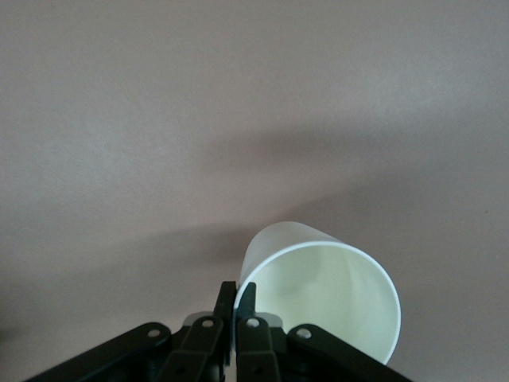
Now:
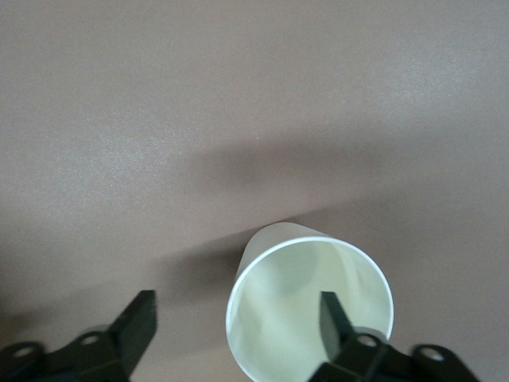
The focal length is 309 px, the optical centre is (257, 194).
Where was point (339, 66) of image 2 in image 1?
[256, 153]
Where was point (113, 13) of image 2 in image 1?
[77, 104]
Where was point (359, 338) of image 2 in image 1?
on the gripper
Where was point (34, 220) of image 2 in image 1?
[6, 260]
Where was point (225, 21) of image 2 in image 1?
[166, 115]
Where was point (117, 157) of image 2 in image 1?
[76, 215]
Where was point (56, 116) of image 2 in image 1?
[27, 181]
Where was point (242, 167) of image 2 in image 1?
[175, 227]
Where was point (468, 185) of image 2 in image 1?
[355, 247]
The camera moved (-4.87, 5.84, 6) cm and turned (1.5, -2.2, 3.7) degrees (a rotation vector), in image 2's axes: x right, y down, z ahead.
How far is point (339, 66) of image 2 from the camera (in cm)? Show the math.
Match in image 1: (256, 153)
Lens distortion: small
Corrected for the turn = (256, 153) rotated by (-1.5, 2.2, -3.7) degrees = (265, 161)
Shift in y = 161 - 66 = 95 px
Pixels from centre = 161 - 194 = -33 px
Depth = (focal length * move down - pixels from centre * move ahead) / shift = (309 * 5.84 - (-33) * 6) / 95 = (1804.56 - (-198)) / 95 = 2002.56 / 95 = 21.1 cm
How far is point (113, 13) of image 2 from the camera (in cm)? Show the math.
Match in image 1: (77, 104)
Lens distortion: small
Corrected for the turn = (77, 104) rotated by (-1.5, 2.2, -3.7) degrees = (89, 126)
Shift in y = 126 - 13 = 113 px
Pixels from centre = 126 - 194 = -68 px
Depth = (focal length * move down - pixels from centre * move ahead) / shift = (309 * 5.84 - (-68) * 6) / 113 = (1804.56 - (-408)) / 113 = 2212.56 / 113 = 19.6 cm
